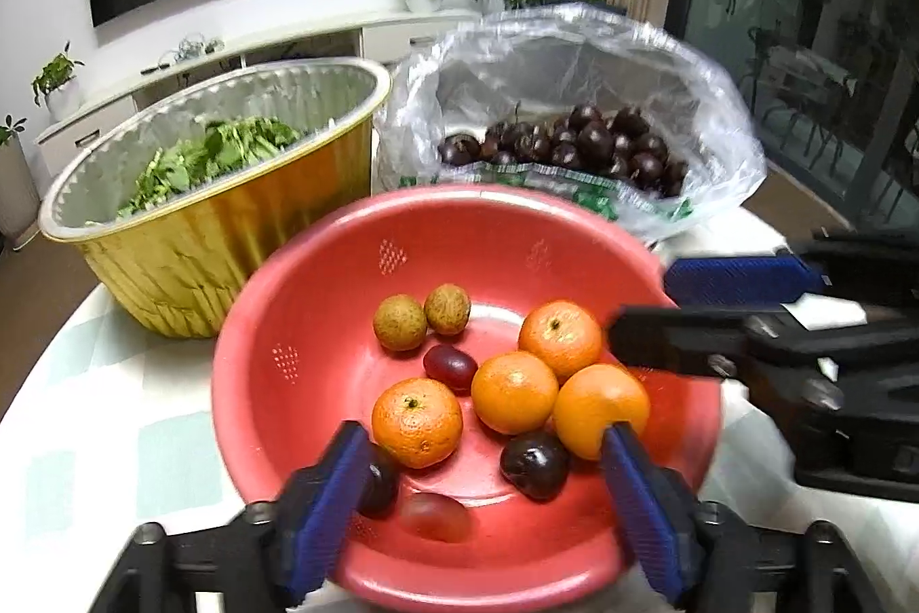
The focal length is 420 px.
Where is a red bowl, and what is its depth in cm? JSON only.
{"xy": [299, 359], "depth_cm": 17.3}
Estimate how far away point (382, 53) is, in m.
1.479
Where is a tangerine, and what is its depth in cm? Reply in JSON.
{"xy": [600, 396], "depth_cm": 15.2}
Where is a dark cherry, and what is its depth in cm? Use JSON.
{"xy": [532, 460], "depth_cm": 15.5}
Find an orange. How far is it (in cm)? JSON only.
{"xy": [416, 414], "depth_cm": 15.8}
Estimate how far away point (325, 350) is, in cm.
18.9
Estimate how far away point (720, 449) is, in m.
0.181
